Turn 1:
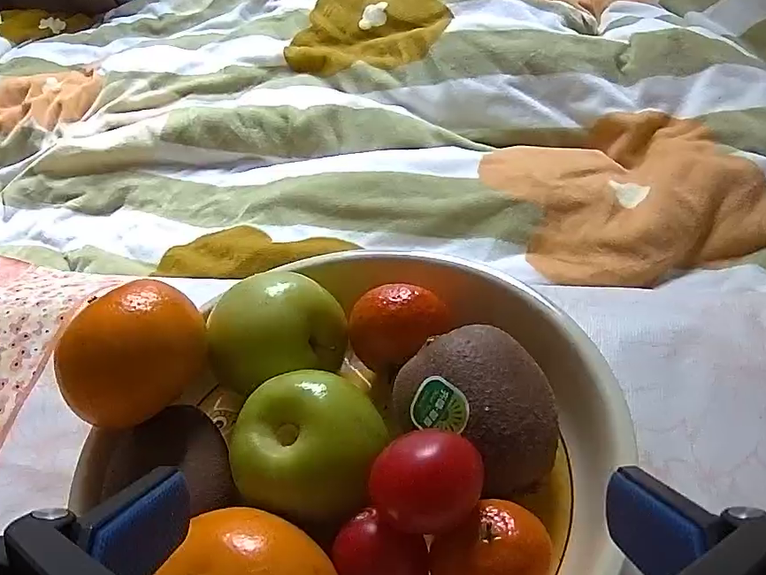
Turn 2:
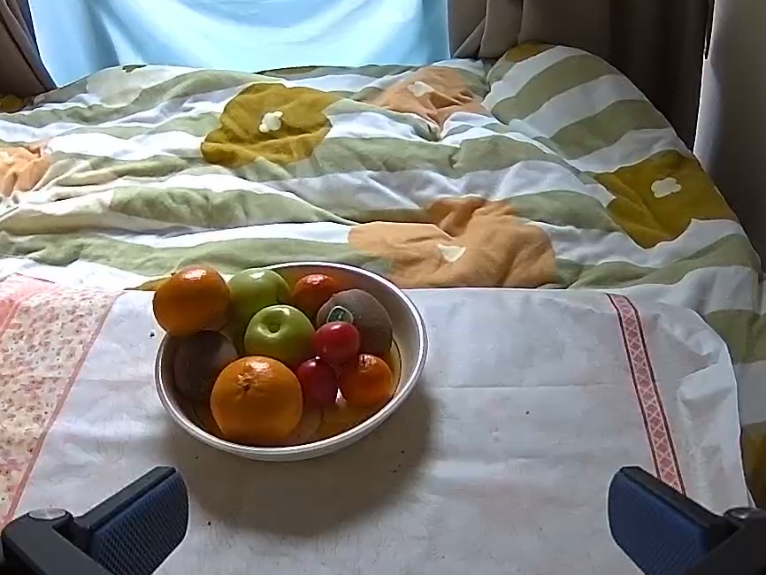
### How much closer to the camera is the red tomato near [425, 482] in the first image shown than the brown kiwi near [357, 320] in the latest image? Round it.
30cm

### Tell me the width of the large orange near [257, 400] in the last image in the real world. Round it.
approx. 6cm

